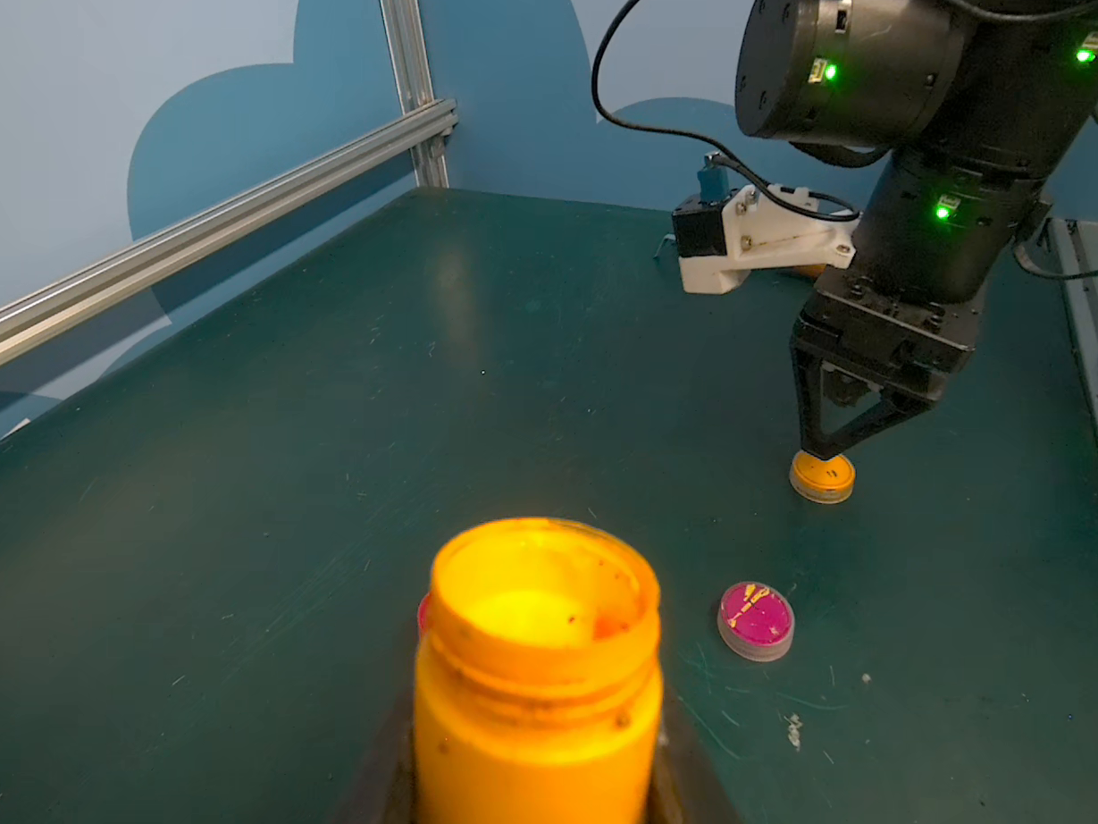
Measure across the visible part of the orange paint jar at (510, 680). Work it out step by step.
Physical size ≈ 2.8 cm
Endpoints: (415, 680), (662, 680)
Apparent size = 662 - 415 = 247 px
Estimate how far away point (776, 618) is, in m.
0.277
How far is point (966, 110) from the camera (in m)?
0.219
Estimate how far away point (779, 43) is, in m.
0.218
